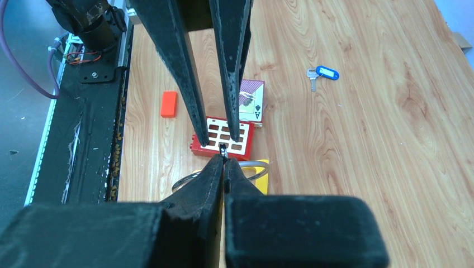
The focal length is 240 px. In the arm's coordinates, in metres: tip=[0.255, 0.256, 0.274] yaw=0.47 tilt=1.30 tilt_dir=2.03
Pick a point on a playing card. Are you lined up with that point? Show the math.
Playing card: at (250, 100)
Going straight down, the gripper lands at: (225, 209)
Offset right in the picture: about 0.043 m
Offset up in the picture: about 0.188 m
Picture right, in the arm's axes = (cos(yaw), sin(yaw)) = (cos(0.47), sin(0.47)) = (0.892, 0.453)
Picture up, in the arm's axes = (-sin(yaw), cos(yaw)) = (-0.453, 0.892)
Move = offset right * picture right + offset up * picture up = 0.043 * (0.892, 0.453) + 0.188 * (-0.453, 0.892) = (-0.047, 0.187) m
Target = tip + move = (0.255, 0.256) + (-0.047, 0.187) = (0.208, 0.443) m
Distance to move = sqrt((-0.047)^2 + 0.187^2) = 0.193 m
Lined up (within 0.02 m)? 0.193 >= 0.02, so no
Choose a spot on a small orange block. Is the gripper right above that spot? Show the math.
Small orange block: at (169, 104)
Going straight down, the gripper lands at: (225, 209)
Offset right in the picture: about -0.108 m
Offset up in the picture: about 0.185 m
Picture right, in the arm's axes = (cos(yaw), sin(yaw)) = (cos(0.47), sin(0.47)) = (0.892, 0.453)
Picture up, in the arm's axes = (-sin(yaw), cos(yaw)) = (-0.453, 0.892)
Move = offset right * picture right + offset up * picture up = -0.108 * (0.892, 0.453) + 0.185 * (-0.453, 0.892) = (-0.180, 0.116) m
Target = tip + move = (0.255, 0.256) + (-0.180, 0.116) = (0.075, 0.372) m
Distance to move = sqrt((-0.180)^2 + 0.116^2) = 0.214 m
Lined up (within 0.02 m)? 0.214 >= 0.02, so no
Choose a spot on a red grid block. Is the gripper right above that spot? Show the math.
Red grid block: at (223, 137)
Going straight down, the gripper lands at: (225, 209)
Offset right in the picture: about -0.004 m
Offset up in the picture: about 0.111 m
Picture right, in the arm's axes = (cos(yaw), sin(yaw)) = (cos(0.47), sin(0.47)) = (0.892, 0.453)
Picture up, in the arm's axes = (-sin(yaw), cos(yaw)) = (-0.453, 0.892)
Move = offset right * picture right + offset up * picture up = -0.004 * (0.892, 0.453) + 0.111 * (-0.453, 0.892) = (-0.054, 0.097) m
Target = tip + move = (0.255, 0.256) + (-0.054, 0.097) = (0.201, 0.353) m
Distance to move = sqrt((-0.054)^2 + 0.097^2) = 0.111 m
Lined up (within 0.02 m)? 0.111 >= 0.02, so no
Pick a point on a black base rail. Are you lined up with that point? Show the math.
Black base rail: at (84, 140)
Going straight down, the gripper lands at: (225, 209)
Offset right in the picture: about -0.258 m
Offset up in the picture: about 0.117 m
Picture right, in the arm's axes = (cos(yaw), sin(yaw)) = (cos(0.47), sin(0.47)) = (0.892, 0.453)
Picture up, in the arm's axes = (-sin(yaw), cos(yaw)) = (-0.453, 0.892)
Move = offset right * picture right + offset up * picture up = -0.258 * (0.892, 0.453) + 0.117 * (-0.453, 0.892) = (-0.283, -0.013) m
Target = tip + move = (0.255, 0.256) + (-0.283, -0.013) = (-0.028, 0.243) m
Distance to move = sqrt((-0.283)^2 + (-0.013)^2) = 0.283 m
Lined up (within 0.02 m)? 0.283 >= 0.02, so no
